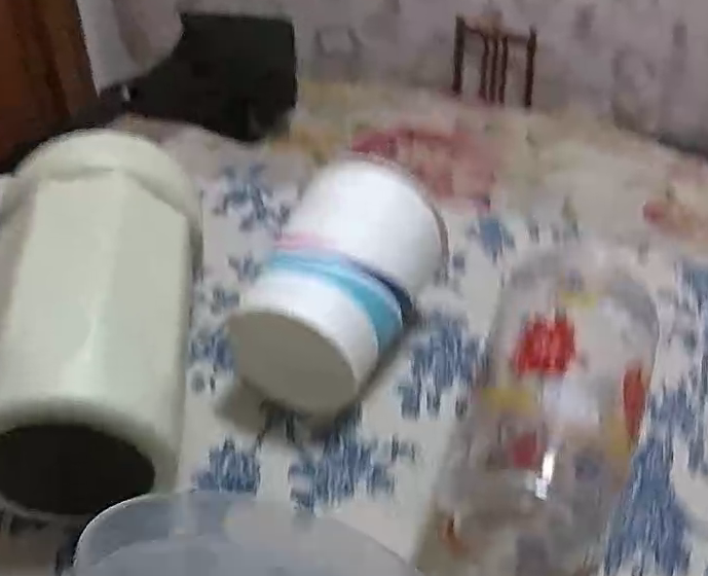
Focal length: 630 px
Tell me by how much the spot at pixel (x=63, y=40) is farther from the camera than the spot at pixel (x=65, y=275). No need to be exact.
The spot at pixel (x=63, y=40) sits 115 cm further back.
How far away does the spot at pixel (x=22, y=48) sit from the point where this was shot? No need to be exact.
110 cm from the camera.
Could you check if the spot at pixel (x=658, y=257) is closer to the camera than 20 cm?
No
